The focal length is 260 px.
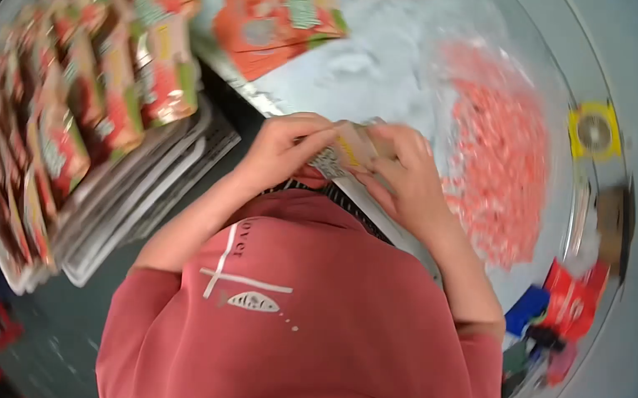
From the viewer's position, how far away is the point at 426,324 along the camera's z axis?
0.220 m

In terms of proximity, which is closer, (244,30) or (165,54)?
(165,54)

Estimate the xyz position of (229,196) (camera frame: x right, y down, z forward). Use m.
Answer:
(-0.103, -0.003, 0.284)

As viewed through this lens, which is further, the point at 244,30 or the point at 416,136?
the point at 244,30

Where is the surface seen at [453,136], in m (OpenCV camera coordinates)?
(0.312, -0.144, 0.523)

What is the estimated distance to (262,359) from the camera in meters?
0.157

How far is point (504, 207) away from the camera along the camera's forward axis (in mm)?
509

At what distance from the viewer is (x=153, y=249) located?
29.5 centimetres

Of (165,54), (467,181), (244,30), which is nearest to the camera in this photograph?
(165,54)

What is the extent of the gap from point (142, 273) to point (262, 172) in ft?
0.671

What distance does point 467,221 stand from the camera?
512 millimetres

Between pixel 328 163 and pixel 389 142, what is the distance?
0.100m

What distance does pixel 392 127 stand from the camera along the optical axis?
0.905 ft

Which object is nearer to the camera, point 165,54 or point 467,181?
point 165,54

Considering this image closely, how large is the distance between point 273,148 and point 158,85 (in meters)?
0.167

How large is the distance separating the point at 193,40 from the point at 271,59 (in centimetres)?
17.2

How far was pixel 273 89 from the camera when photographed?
44.5 centimetres

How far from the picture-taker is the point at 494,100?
46.3 centimetres

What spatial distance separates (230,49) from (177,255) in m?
0.383

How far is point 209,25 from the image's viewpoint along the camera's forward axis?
39.1 centimetres

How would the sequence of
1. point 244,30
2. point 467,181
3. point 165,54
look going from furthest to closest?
point 467,181 → point 244,30 → point 165,54

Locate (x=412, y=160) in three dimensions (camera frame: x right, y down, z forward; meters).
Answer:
(0.103, -0.042, 0.266)

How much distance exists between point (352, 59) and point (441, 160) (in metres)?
0.289
